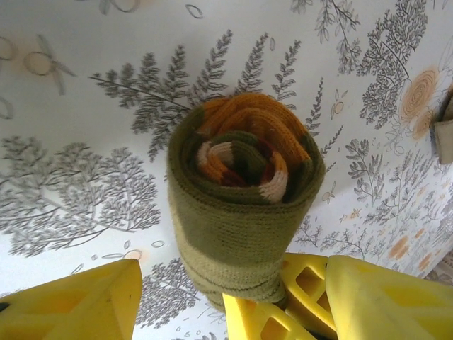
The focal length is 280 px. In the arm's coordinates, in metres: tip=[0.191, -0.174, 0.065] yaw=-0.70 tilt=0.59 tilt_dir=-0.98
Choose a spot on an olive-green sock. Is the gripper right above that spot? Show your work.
Olive-green sock: at (241, 205)
Spot straight below the gripper: (220, 253)
Offset right in the image ≈ 0.007 m
Offset up in the image ≈ 0.021 m
Image right, in the arm's axes = (cos(yaw), sin(yaw)) = (cos(-0.70), sin(-0.70)) = (0.765, -0.644)
Image up, in the arm's axes = (-sin(yaw), cos(yaw)) = (0.644, 0.765)
Move = offset right × image right + offset up × image up = 0.007 × (0.765, -0.644) + 0.021 × (0.644, 0.765) = (0.019, 0.012) m
New position = tip + move = (0.191, -0.174) + (0.019, 0.012) = (0.210, -0.162) m
Length of the move = √(0.019² + 0.012²) = 0.022 m
Lined up (within 0.02 m)? 0.022 ≥ 0.02, so no
